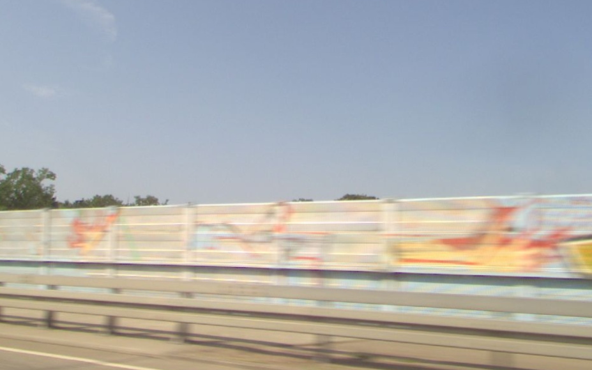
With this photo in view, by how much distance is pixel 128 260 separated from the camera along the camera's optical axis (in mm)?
12598

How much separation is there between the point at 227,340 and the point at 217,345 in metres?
0.42

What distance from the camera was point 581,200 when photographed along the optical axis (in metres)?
9.00

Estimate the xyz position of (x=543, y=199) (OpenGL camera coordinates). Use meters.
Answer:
(3.48, -0.20, -9.23)

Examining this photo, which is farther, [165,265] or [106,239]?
[106,239]

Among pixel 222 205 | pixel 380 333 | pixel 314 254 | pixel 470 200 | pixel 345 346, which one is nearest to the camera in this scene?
pixel 380 333

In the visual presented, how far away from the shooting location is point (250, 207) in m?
11.4

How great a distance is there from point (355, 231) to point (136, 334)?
12.7 feet

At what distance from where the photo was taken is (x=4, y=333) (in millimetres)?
8855

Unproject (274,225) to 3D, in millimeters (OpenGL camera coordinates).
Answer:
(-405, -703, -11129)

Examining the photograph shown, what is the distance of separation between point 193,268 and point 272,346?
382 cm

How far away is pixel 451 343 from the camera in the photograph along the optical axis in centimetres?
642

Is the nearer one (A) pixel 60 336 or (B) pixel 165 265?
(A) pixel 60 336

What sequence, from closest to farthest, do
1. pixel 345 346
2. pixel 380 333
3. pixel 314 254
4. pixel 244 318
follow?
pixel 380 333 → pixel 244 318 → pixel 345 346 → pixel 314 254

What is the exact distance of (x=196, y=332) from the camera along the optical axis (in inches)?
373

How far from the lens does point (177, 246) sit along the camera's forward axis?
1204 cm

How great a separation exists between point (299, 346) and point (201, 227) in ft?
13.0

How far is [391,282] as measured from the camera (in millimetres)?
10055

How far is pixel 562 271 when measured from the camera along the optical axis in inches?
354

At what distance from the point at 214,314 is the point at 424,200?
3958 millimetres

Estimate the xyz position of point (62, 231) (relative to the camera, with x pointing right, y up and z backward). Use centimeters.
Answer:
(-520, -99, -1351)

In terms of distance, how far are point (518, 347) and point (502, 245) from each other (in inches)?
134

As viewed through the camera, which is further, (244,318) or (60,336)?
(60,336)
